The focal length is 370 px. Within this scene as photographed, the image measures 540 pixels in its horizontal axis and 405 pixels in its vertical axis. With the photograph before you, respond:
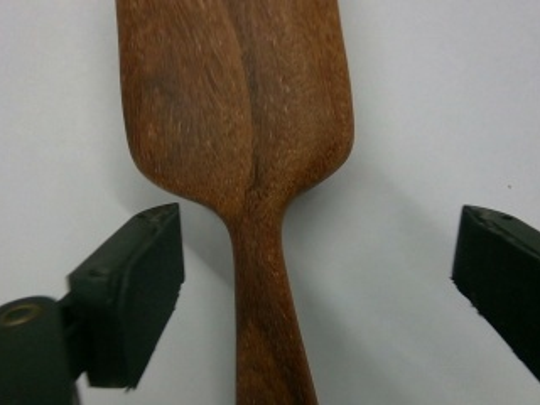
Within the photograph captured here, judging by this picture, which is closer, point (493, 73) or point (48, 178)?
point (48, 178)

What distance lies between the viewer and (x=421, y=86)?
6.84 inches

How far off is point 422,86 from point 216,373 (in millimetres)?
157

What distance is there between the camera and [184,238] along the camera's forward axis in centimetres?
15.1

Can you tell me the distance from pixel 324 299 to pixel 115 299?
99 millimetres

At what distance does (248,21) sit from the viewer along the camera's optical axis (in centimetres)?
12.6

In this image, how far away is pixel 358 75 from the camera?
0.17 m

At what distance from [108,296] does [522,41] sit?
22.3 cm

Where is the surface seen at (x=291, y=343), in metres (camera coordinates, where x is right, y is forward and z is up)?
(0.007, 0.117, -0.045)

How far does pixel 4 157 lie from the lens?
0.16 metres

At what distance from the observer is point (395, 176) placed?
16.1 centimetres

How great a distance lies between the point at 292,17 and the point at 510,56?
0.13 metres

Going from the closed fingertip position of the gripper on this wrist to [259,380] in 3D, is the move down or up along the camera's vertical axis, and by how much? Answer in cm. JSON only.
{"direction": "down", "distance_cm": 5.0}

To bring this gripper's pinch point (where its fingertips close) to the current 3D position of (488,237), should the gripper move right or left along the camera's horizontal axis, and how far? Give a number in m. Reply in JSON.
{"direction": "right", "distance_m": 0.035}

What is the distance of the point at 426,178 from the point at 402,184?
12 mm

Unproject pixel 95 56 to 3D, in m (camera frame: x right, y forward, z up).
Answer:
(-0.080, 0.172, 0.067)

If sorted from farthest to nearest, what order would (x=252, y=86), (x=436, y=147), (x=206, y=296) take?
(x=436, y=147)
(x=206, y=296)
(x=252, y=86)

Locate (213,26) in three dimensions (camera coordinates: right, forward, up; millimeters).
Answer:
(-19, 125, 60)

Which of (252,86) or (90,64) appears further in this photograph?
(90,64)

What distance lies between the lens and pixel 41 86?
167 millimetres

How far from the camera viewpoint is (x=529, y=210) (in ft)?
0.52

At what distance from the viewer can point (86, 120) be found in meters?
0.16

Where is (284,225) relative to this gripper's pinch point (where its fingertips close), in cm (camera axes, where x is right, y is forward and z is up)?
(-0.8, 4.2, -0.3)

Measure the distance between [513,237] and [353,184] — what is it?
0.09 m

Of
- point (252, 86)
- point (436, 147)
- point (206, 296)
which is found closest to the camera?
point (252, 86)

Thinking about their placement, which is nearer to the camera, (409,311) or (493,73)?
(409,311)

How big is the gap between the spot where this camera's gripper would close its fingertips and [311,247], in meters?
0.04
